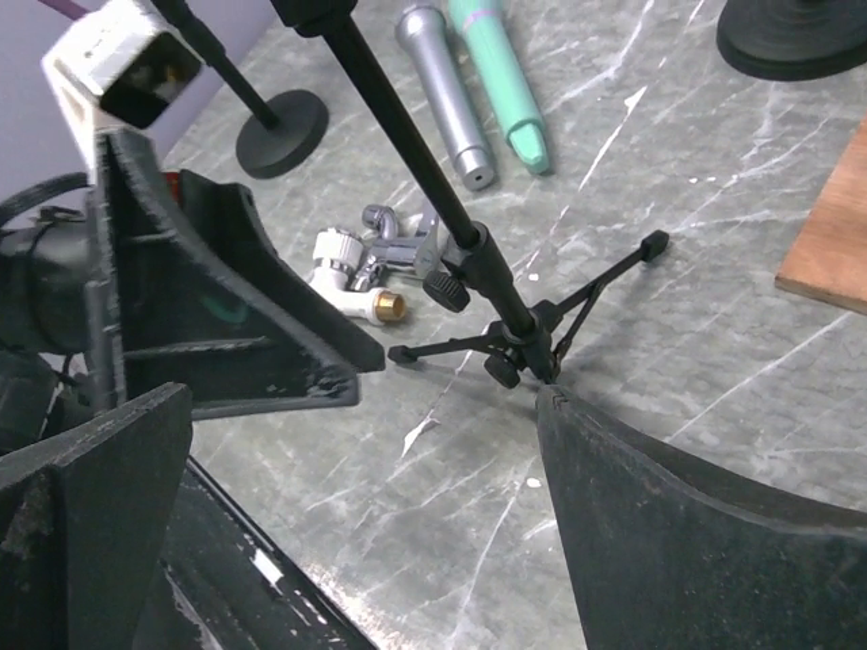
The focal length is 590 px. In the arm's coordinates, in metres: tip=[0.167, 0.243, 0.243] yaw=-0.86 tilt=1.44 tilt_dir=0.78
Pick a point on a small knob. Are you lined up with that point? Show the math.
Small knob: pixel (446, 290)
Spot straight below the gripper: (567, 550)
Error right in the image ≈ -0.007 m
Error up in the image ≈ 0.087 m
Image right, in the arm's axes = (cos(yaw), sin(yaw)) = (cos(-0.86), sin(-0.86)) = (0.652, -0.758)
Image up, in the arm's axes = (-sin(yaw), cos(yaw)) = (0.758, 0.652)
Move = error right × image right + error up × image up = -0.007 × (0.652, -0.758) + 0.087 × (0.758, 0.652) = (0.061, 0.062) m
Target = tip + move = (0.167, 0.243) + (0.061, 0.062) = (0.228, 0.305) m
Length of the move = √(0.061² + 0.062²) = 0.087 m
Lined up (within 0.02 m)? 0.087 ≥ 0.02, so no
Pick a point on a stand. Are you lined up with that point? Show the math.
Stand: pixel (785, 39)
Spot straight below the gripper: (567, 550)
Error right in the image ≈ 0.196 m
Error up in the image ≈ 0.303 m
Image right, in the arm's axes = (cos(yaw), sin(yaw)) = (cos(-0.86), sin(-0.86)) = (0.652, -0.758)
Image up, in the arm's axes = (-sin(yaw), cos(yaw)) = (0.758, 0.652)
Move = error right × image right + error up × image up = 0.196 × (0.652, -0.758) + 0.303 × (0.758, 0.652) = (0.357, 0.049) m
Target = tip + move = (0.167, 0.243) + (0.357, 0.049) = (0.524, 0.292) m
Length of the move = √(0.357² + 0.049²) = 0.360 m
Lined up (within 0.02 m)? 0.360 ≥ 0.02, so no
